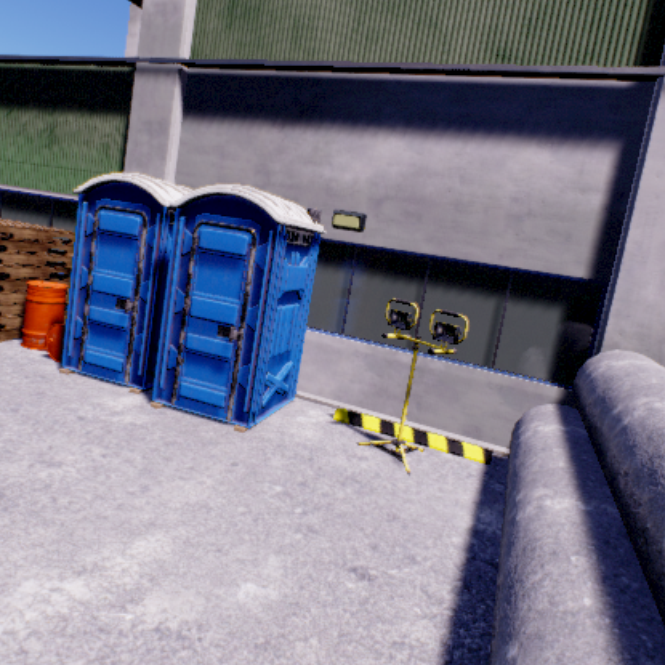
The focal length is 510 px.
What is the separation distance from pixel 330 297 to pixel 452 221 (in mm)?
2201

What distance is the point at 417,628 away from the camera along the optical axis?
11.7ft

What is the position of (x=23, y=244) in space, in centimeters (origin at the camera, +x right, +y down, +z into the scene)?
(-522, -150, 841)

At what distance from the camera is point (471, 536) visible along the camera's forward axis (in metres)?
4.91

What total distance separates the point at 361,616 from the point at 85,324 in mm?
5684

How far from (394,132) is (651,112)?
10.5ft

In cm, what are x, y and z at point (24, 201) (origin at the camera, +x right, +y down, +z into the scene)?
(-641, -275, 1036)

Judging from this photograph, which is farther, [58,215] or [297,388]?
[58,215]

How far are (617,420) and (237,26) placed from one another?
26.2ft

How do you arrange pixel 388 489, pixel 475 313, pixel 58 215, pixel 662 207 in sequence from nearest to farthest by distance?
1. pixel 388 489
2. pixel 662 207
3. pixel 475 313
4. pixel 58 215

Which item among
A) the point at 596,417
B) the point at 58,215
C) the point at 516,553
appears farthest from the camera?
the point at 58,215

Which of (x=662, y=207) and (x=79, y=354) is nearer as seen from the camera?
(x=662, y=207)

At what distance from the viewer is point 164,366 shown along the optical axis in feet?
21.9

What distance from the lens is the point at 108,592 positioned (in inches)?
133

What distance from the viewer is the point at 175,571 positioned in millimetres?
3684

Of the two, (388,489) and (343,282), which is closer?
(388,489)

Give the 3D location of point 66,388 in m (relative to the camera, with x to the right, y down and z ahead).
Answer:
(-3.60, 0.74, 6.85)

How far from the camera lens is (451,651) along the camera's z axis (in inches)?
135

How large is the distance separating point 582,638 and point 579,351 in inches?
209

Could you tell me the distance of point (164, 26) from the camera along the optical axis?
27.6 ft

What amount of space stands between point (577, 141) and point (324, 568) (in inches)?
236

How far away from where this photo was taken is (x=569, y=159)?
22.1 ft

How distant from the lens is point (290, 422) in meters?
7.07
